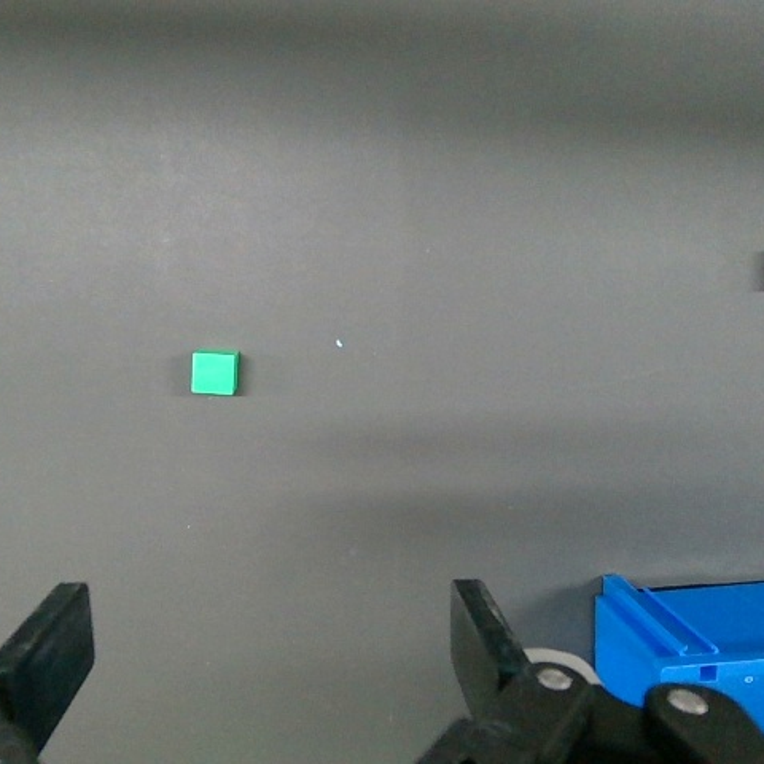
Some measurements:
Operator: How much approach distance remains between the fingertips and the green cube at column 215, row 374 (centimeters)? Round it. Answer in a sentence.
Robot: Along the gripper's pointing direction, the green cube at column 215, row 374 lies ahead of the fingertips by 39 cm.
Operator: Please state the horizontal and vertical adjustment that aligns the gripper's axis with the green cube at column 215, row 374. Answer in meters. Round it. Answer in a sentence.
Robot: The alignment correction needed for the green cube at column 215, row 374 in the end effector's frame is 0.08 m left and 0.04 m up.
